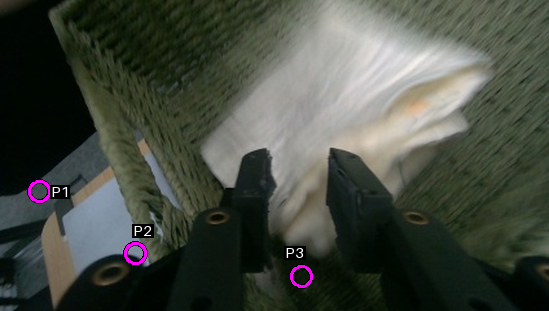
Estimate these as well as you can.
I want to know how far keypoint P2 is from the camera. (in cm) 23.1 cm
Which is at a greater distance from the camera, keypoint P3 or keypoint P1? Keypoint P1
